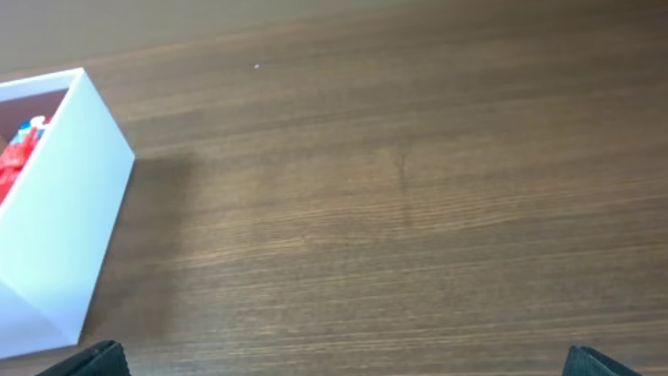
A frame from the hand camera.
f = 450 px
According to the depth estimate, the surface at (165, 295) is 29.6 cm from the camera.
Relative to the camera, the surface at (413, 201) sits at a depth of 32.6 cm.
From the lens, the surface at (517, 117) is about 38.0 cm away.
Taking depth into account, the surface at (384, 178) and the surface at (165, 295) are 17.8 cm apart.
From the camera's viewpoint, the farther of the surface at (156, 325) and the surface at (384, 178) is the surface at (384, 178).
